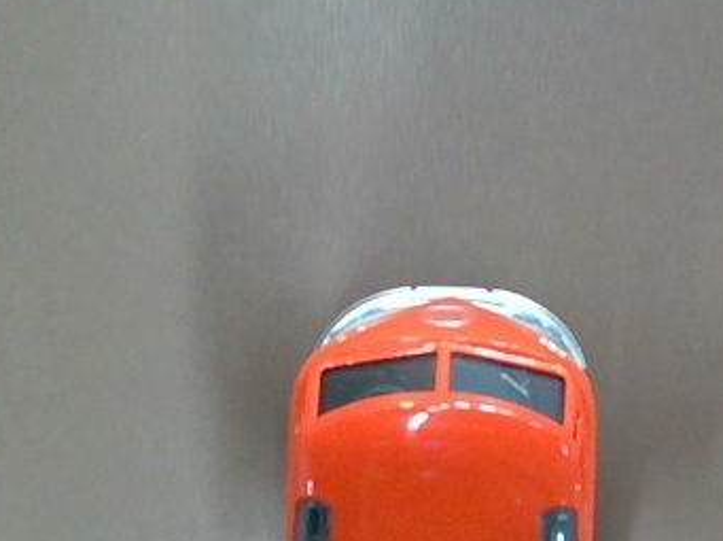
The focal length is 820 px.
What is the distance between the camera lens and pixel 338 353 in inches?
4.84

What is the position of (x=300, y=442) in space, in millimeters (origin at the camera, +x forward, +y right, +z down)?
(117, -8, 24)

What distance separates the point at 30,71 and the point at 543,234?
102 mm

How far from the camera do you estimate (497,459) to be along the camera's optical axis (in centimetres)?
10.8

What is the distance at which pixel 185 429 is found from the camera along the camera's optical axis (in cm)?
16.7

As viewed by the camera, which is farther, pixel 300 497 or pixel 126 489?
pixel 126 489

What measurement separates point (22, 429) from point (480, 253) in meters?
0.097

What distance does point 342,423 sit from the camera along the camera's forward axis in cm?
11.3

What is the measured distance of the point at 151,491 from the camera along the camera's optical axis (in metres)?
0.169

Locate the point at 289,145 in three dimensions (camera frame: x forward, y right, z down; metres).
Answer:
(0.162, -0.013, -0.024)

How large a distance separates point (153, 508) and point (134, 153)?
0.070 meters

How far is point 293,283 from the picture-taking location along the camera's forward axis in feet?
0.536

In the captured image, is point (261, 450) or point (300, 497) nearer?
point (300, 497)

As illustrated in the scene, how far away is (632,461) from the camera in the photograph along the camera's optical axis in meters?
0.156

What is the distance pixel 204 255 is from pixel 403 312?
0.053 metres

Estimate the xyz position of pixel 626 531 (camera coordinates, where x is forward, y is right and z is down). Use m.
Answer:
(0.157, 0.053, 0.053)

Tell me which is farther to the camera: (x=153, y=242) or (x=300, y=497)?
(x=153, y=242)

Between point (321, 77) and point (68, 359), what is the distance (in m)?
0.074

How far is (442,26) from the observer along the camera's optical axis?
6.21 inches

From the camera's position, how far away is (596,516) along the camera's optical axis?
0.517 ft

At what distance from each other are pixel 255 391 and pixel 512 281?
0.055 m
